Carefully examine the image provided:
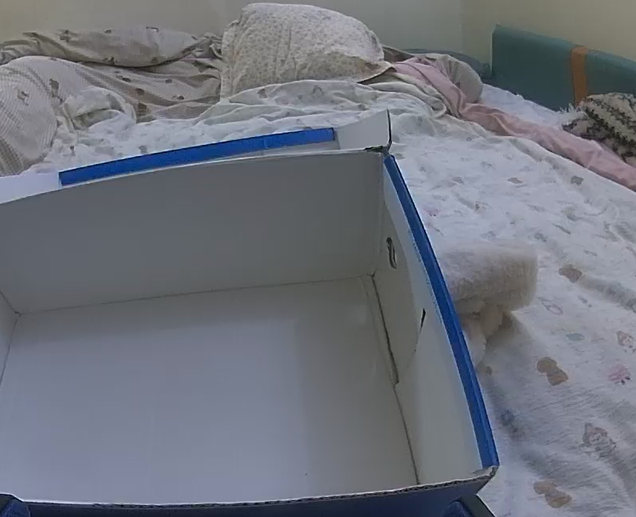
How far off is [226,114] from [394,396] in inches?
35.70

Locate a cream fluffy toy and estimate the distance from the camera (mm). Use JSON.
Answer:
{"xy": [491, 285], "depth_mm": 374}

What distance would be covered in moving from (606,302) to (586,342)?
0.289ft

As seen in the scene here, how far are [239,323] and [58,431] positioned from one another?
0.540ft

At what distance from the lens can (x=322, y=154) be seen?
1.110 ft

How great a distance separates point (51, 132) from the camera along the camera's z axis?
97.3cm

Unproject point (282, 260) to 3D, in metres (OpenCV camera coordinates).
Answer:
(-0.028, 0.002, 0.396)

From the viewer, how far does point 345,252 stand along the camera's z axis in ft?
1.304

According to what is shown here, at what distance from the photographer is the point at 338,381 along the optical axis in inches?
13.58

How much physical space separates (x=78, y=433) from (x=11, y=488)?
0.222 feet

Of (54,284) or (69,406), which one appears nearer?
(69,406)

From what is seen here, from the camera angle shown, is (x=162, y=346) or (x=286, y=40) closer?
(x=162, y=346)

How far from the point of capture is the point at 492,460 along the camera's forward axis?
0.186 m

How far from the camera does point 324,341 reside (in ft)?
1.214

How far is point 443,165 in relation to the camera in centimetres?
82.1

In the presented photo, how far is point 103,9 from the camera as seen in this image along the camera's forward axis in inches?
58.17

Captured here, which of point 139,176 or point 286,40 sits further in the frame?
point 286,40

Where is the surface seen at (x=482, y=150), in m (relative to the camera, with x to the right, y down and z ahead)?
(0.320, -0.218, 0.911)
